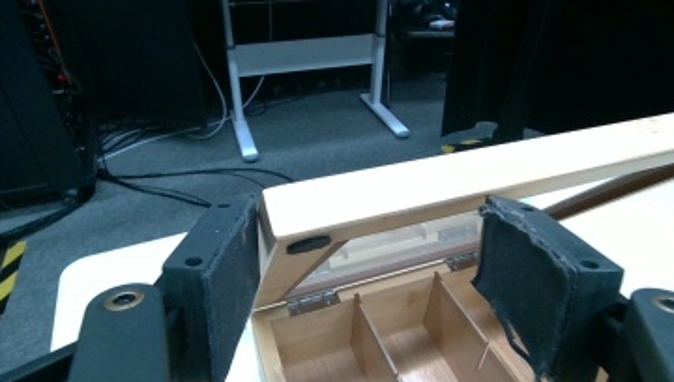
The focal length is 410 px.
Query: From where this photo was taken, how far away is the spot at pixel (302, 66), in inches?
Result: approx. 85.7 in
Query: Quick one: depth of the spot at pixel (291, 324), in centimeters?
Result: approx. 30.1 cm
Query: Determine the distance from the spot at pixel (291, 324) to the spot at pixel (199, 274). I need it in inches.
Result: approx. 9.8 in
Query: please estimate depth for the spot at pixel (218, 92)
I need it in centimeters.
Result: approx. 216.7 cm
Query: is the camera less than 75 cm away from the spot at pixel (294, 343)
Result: yes
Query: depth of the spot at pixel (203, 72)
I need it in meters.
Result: approx. 2.082 m
